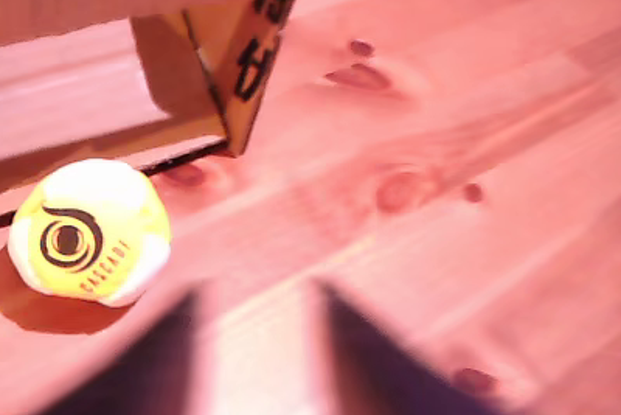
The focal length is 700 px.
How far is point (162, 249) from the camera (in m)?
0.260
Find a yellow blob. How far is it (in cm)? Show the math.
Pixel: (90, 235)
Edges: (16, 214), (170, 244)
Span in the image = sqrt((170 - 16)^2 + (244 - 214)^2) = 157 px
Physical span ≈ 5.7 cm
Distance = focal length * physical span / span in the image = 700 * 5.7 / 157 = 25.4 cm
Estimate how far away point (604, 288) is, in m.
0.335
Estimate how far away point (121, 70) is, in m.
0.315
